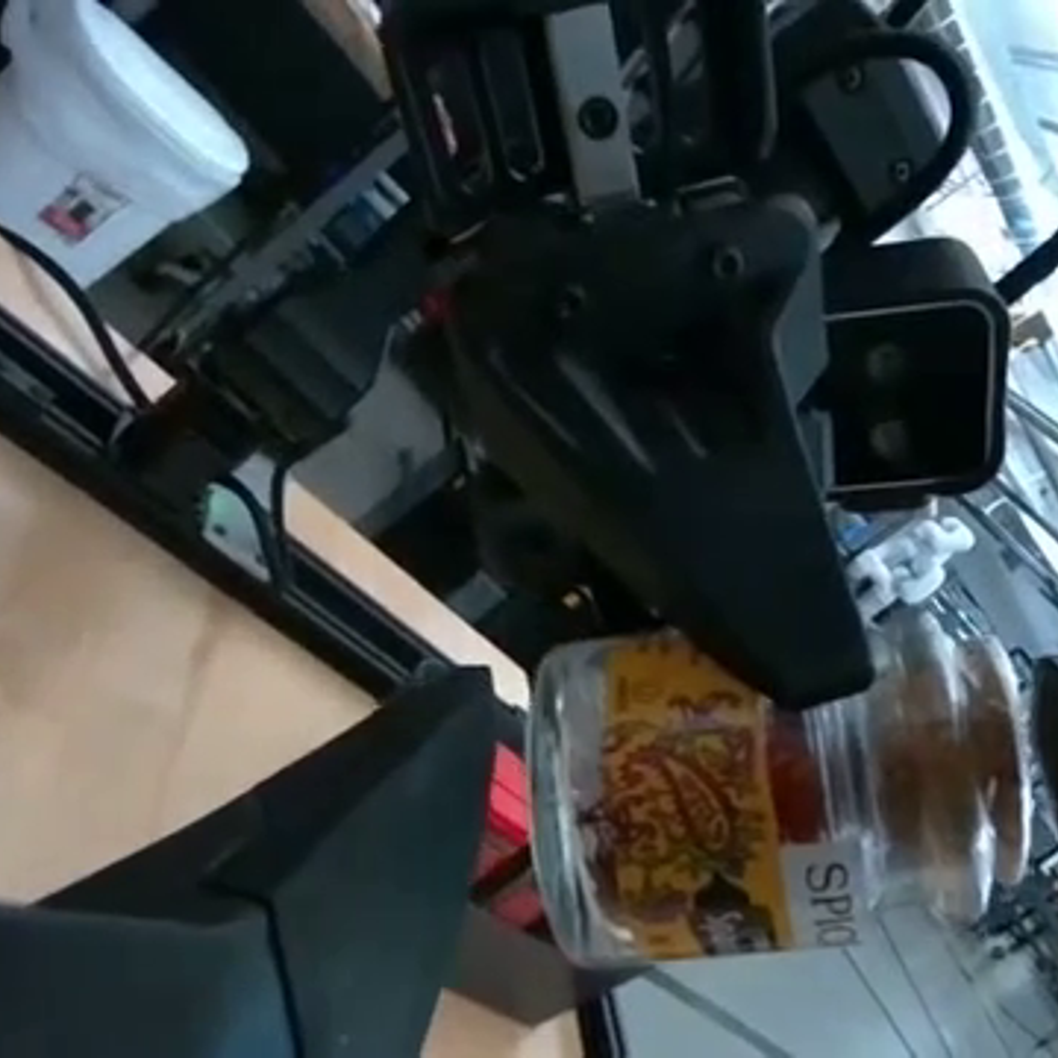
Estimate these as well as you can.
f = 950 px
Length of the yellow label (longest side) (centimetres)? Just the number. 3.7
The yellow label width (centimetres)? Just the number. 1.9
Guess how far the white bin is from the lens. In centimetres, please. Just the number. 174.1
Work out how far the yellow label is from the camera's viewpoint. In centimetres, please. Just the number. 10.8
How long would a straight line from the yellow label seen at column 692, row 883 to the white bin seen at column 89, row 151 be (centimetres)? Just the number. 208.7
